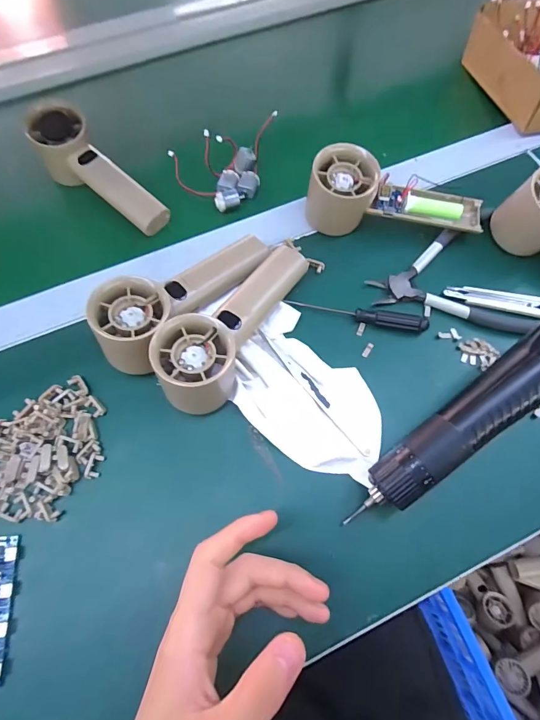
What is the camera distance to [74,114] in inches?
14.58

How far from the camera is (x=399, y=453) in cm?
26.4

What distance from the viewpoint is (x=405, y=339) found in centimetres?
32.8

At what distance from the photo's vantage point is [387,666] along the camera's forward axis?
0.346 metres

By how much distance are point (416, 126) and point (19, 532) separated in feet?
1.860

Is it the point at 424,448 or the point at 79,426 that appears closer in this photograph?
the point at 424,448

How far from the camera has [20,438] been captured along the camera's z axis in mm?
284

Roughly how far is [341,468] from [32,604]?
0.232m

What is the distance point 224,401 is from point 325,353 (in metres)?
0.093

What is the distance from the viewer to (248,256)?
1.072 ft

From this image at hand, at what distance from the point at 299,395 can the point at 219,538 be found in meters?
0.124

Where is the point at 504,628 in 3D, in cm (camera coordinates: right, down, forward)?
(43.8, 49.9, 72.7)

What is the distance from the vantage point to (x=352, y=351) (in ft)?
1.061

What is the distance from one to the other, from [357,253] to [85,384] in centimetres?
26.6

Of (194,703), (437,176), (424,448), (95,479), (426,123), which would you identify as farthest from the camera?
(426,123)

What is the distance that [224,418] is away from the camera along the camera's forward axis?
0.987 ft

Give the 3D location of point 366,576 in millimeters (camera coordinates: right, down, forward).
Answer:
(66, 148, 266)

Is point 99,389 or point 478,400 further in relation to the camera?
point 99,389

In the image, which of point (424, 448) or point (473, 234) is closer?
point (424, 448)

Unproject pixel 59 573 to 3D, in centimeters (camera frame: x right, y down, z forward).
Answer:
(-14.7, 14.9, 26.8)

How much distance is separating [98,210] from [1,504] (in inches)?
13.59

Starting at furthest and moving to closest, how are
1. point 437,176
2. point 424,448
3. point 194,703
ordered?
point 437,176 → point 424,448 → point 194,703

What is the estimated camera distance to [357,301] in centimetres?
34.0
